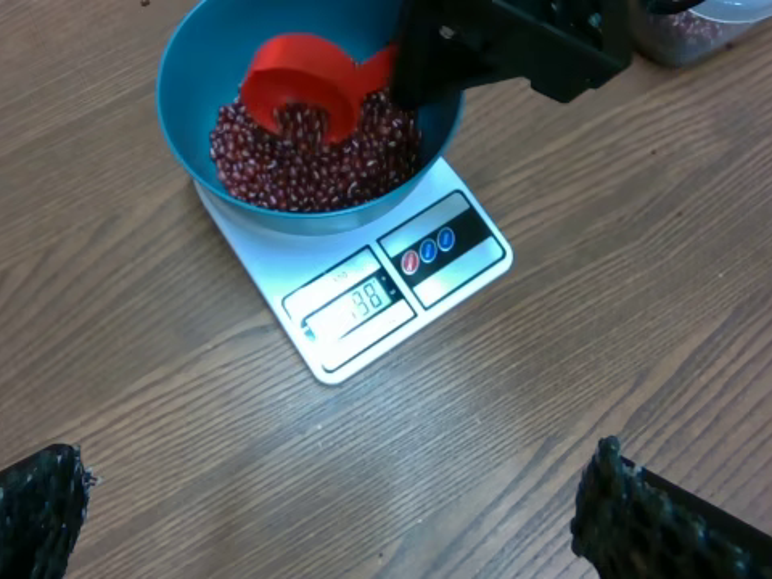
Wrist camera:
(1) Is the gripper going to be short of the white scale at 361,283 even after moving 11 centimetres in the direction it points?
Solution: Yes
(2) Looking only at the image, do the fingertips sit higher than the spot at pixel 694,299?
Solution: No.
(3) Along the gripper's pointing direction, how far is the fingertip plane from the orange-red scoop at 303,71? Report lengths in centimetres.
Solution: Approximately 21 centimetres.
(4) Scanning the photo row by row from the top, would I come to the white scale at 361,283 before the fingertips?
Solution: Yes.
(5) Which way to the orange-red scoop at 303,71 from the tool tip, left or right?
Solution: left
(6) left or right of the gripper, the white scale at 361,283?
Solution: Right, no doubt.
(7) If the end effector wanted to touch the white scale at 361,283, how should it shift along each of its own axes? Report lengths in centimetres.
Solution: It's 1 centimetre to the right, 7 centimetres down and 23 centimetres forward in the gripper's frame.
